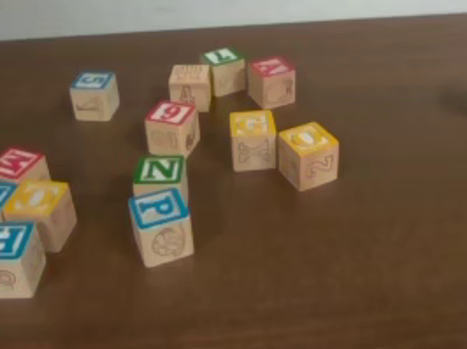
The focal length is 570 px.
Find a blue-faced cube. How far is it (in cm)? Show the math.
Position in the image: (6, 262)
Edge pixels: (6, 223), (6, 297)
Size in the image = 297 - 223 = 74 px
True size: about 4.0 cm
Distance from the camera = focal length * true size / size in the image = 570 * 4.0 / 74 = 30.8 cm
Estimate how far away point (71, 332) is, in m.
0.29
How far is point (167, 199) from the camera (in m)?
0.33
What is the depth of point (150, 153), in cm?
42.9
